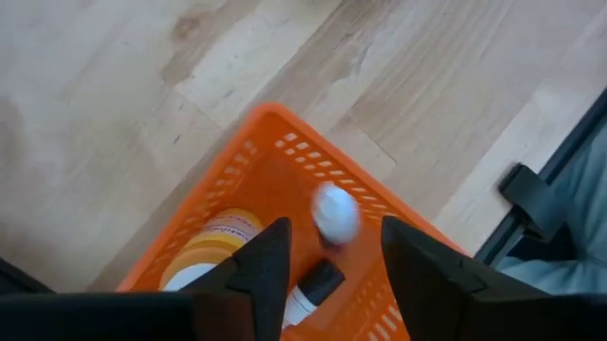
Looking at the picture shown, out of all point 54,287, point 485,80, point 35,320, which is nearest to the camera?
point 35,320

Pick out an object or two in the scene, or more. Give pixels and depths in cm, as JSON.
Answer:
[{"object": "orange crate", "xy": [275, 155], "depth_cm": 18.0}, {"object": "bottle", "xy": [311, 291], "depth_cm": 17.1}, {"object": "jar", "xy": [220, 236], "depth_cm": 13.0}]

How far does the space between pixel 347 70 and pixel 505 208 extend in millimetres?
148

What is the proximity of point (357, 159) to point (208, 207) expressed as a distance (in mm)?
94

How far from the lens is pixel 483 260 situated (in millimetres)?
216

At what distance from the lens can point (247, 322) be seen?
5.7 centimetres

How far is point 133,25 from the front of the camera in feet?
0.535

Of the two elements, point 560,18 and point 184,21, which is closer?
point 184,21

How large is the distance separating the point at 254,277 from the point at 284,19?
158 mm

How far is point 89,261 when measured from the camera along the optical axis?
169 millimetres

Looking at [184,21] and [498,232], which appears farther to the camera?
[498,232]

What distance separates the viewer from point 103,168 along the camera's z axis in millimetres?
167

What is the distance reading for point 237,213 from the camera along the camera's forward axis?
16.4 cm

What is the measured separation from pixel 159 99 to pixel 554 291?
648 mm

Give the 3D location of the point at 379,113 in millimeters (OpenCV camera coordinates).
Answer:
(46, -38, 193)

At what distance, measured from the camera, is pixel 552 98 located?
0.705 feet

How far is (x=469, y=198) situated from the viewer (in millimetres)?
209

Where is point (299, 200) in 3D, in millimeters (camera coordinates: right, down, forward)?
(-4, 16, 184)
